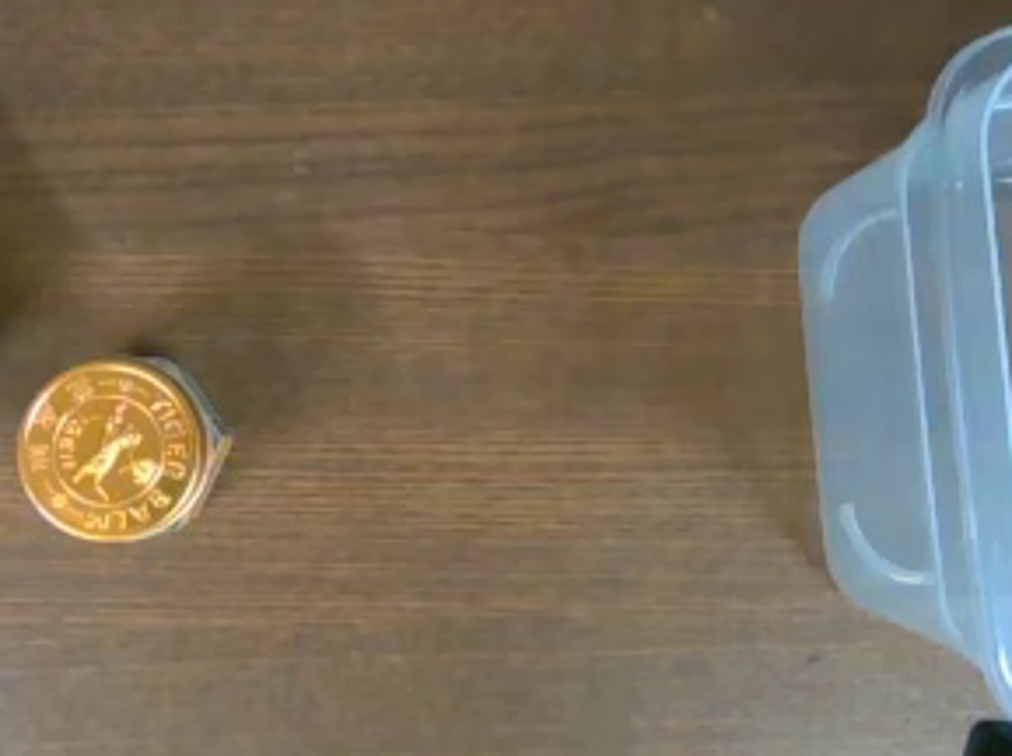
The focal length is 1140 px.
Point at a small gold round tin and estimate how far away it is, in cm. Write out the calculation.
Location: (120, 435)
Endpoints: (124, 358), (124, 540)
Size in the image = 540 − 358 = 182 px
Physical size ≈ 3.8 cm
Distance = focal length × physical size / size in the image = 1140 × 3.8 / 182 = 23.8 cm
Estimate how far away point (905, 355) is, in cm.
25.0
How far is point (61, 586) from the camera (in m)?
0.288
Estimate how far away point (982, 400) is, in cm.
20.0
